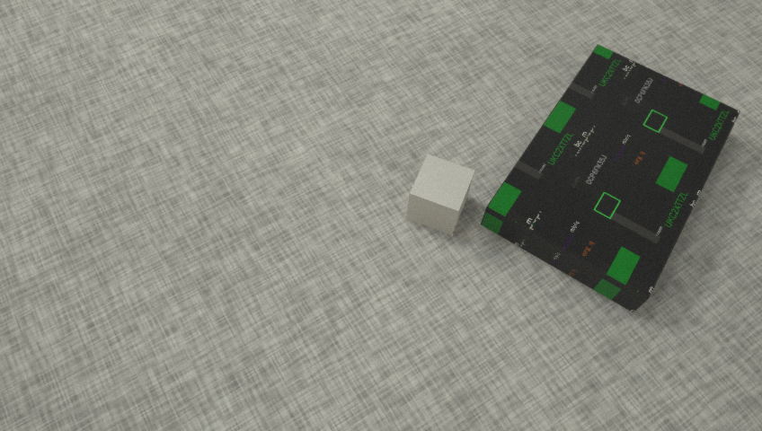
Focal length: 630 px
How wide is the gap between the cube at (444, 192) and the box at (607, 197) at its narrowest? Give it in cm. 1.1
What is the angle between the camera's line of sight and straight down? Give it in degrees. 29
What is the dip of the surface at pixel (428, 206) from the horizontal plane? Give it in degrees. 90
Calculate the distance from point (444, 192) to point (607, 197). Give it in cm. 7.9
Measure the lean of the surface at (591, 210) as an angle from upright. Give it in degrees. 90
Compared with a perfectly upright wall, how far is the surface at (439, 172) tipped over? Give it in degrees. 90
